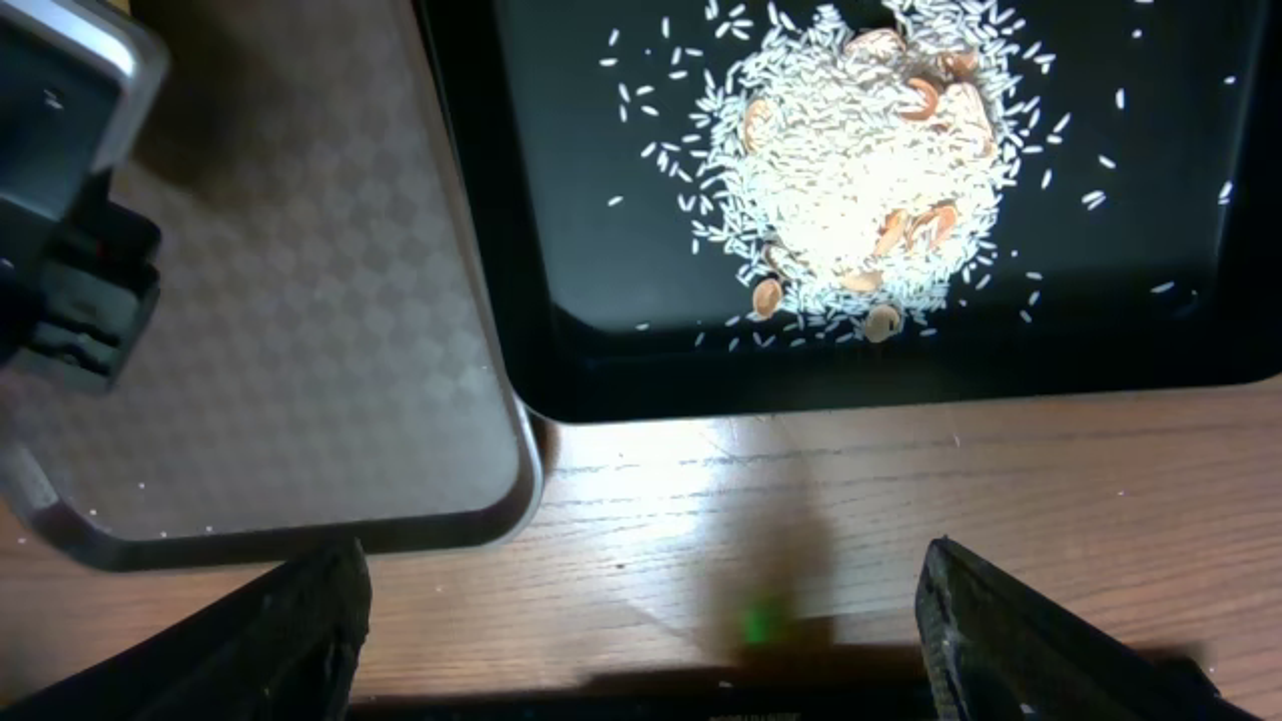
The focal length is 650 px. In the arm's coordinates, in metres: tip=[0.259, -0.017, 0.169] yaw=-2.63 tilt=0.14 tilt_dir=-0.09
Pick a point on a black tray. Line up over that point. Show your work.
Black tray: pixel (593, 273)
Spot straight below the gripper: (688, 291)
Gap right in the image ≈ -0.039 m
Gap up in the image ≈ 0.006 m
Image right, in the arm's axes = (cos(yaw), sin(yaw)) = (cos(-2.63), sin(-2.63)) = (-0.872, -0.490)
Image up, in the arm's axes = (-sin(yaw), cos(yaw)) = (0.490, -0.872)
Move = gap right · image right + gap up · image up = -0.039 · (-0.872, -0.490) + 0.006 · (0.490, -0.872) = (0.037, 0.014) m
Goal = tip + move = (0.259, -0.017) + (0.037, 0.014) = (0.296, -0.003) m
Length of the move = √(0.037² + 0.014²) = 0.040 m
Lined up already (within 0.02 m)? 0.040 ≥ 0.02, so no
